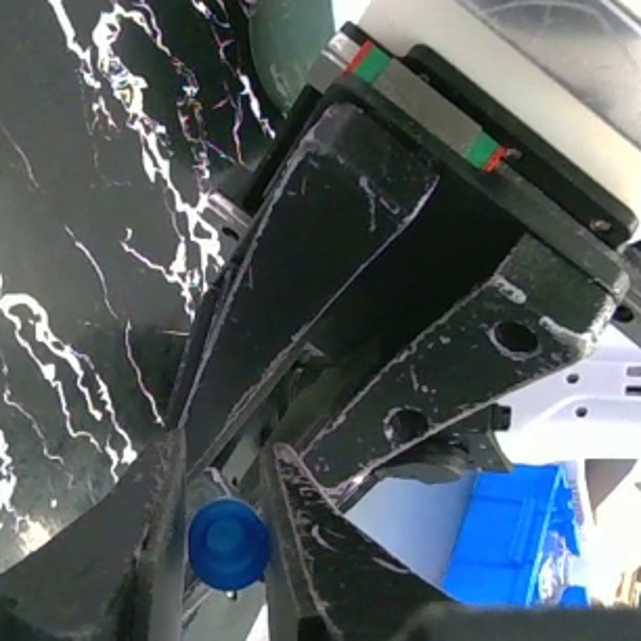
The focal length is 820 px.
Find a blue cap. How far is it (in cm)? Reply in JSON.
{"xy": [229, 539], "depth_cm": 12.5}
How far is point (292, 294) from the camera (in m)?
0.153
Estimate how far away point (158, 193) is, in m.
0.433
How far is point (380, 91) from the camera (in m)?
0.133
